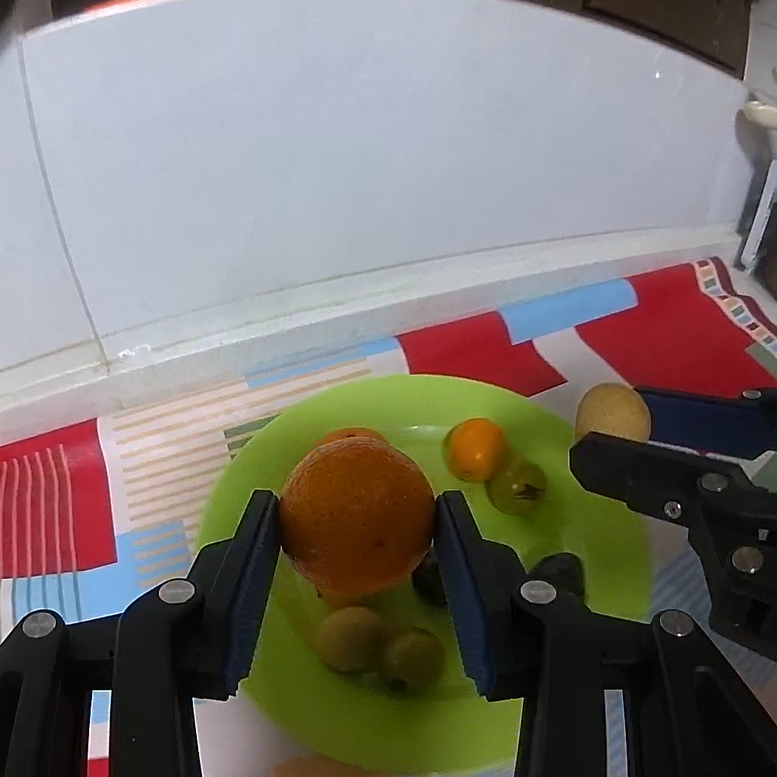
(1) Estimate the small orange fruit at (476,445)'s real width, not how big it looks in the image. Give it in millimeters.
Solution: 31 mm.
(2) Which one's nearer, the green plate or the small orange fruit at (476,445)?
Solution: The green plate.
